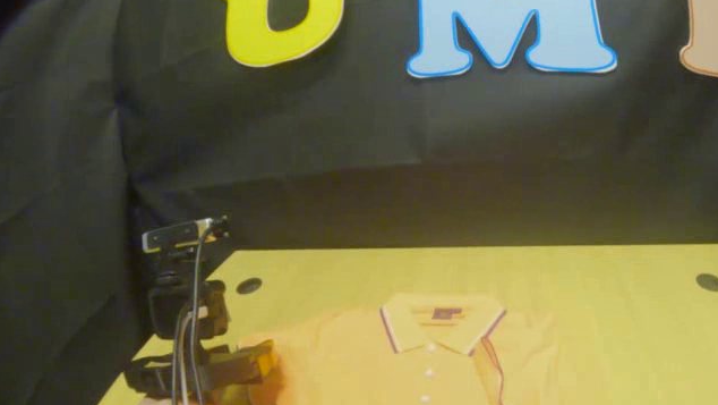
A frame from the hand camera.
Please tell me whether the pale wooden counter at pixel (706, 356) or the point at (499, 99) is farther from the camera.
The point at (499, 99).
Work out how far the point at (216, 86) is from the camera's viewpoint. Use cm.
73.3 cm.
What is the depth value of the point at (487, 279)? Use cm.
53.0 cm.
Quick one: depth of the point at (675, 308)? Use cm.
34.4 cm.
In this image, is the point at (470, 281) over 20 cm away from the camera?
Yes.
